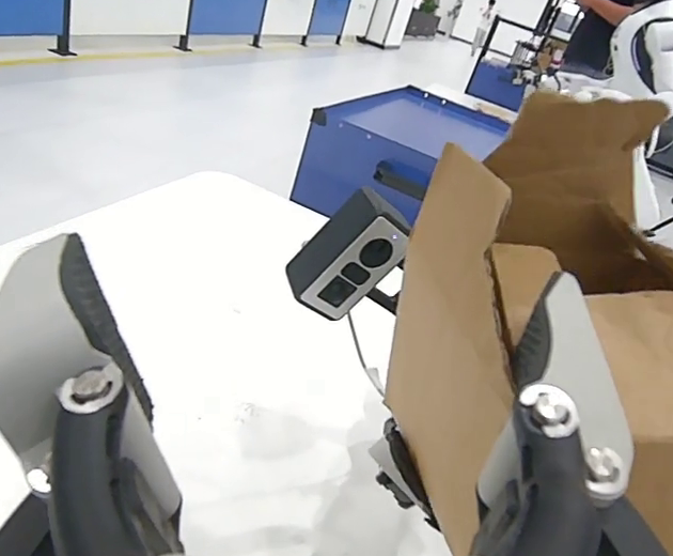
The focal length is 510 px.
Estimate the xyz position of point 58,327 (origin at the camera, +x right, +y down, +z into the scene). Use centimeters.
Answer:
(-4.9, 0.9, 8.7)

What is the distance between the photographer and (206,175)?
784 millimetres

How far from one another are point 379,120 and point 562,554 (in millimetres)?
924

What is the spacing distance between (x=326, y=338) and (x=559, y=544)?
18.58 inches

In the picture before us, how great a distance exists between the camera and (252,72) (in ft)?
14.53

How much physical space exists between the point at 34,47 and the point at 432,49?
16.460 feet

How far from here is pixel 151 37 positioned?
4245 millimetres

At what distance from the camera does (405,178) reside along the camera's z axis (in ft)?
2.58

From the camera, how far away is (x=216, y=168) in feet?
8.28

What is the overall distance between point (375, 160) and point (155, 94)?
2.85 meters

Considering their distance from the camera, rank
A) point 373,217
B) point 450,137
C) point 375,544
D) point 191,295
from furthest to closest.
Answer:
1. point 450,137
2. point 191,295
3. point 375,544
4. point 373,217

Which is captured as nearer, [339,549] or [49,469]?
[49,469]

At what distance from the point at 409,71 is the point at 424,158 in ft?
18.24

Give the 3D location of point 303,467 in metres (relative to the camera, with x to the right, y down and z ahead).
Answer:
(-0.025, 0.146, 0.395)

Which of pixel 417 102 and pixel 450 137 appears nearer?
pixel 450 137

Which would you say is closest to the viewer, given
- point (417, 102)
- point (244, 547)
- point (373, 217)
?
point (373, 217)

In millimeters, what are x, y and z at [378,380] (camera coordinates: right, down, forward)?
(41, 100, 504)

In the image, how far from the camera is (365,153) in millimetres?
806

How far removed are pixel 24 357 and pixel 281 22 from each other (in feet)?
19.86

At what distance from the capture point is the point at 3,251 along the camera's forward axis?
499 millimetres

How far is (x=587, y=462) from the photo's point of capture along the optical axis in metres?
0.08

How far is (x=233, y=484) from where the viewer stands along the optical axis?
0.36m
